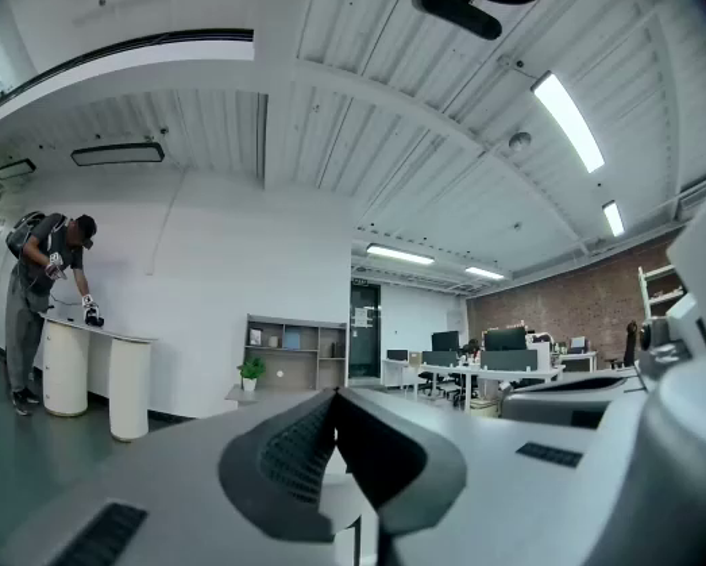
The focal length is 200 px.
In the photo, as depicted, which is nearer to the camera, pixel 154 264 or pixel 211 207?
pixel 154 264

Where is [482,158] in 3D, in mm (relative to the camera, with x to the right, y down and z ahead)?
(1190, -1115, 1545)

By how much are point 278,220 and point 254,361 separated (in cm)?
138.5

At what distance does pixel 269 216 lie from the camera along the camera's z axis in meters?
1.943

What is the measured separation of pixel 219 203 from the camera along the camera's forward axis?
69.82 inches

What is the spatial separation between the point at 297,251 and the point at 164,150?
1.909 m

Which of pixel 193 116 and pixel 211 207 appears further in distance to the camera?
pixel 211 207

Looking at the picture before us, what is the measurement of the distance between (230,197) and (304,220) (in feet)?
2.765

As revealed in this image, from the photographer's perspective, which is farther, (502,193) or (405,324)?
(405,324)

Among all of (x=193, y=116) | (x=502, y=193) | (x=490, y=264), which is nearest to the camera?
(x=193, y=116)

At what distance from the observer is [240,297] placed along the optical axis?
1637 mm

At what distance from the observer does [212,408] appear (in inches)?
50.80

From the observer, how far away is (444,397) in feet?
12.347

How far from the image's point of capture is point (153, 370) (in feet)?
3.800

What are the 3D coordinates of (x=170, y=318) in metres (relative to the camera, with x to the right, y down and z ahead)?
(-1.561, 0.301, 1.343)

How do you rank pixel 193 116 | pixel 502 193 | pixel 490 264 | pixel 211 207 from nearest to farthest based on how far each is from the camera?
pixel 193 116 → pixel 211 207 → pixel 502 193 → pixel 490 264

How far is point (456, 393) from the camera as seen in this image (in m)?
3.624

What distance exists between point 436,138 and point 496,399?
356.1 centimetres

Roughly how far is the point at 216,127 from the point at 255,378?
225.0 centimetres

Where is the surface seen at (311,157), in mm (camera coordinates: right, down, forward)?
(-404, -1292, 1866)

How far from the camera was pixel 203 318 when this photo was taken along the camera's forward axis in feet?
4.796

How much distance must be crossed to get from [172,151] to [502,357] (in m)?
4.531

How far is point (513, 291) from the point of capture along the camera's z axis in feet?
14.978
